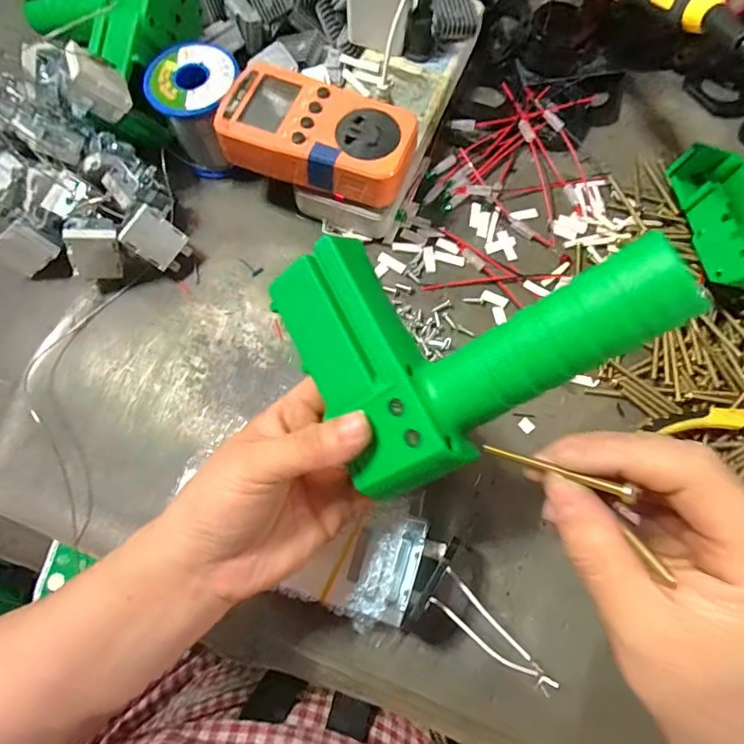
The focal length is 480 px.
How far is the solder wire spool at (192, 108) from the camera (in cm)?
36.2
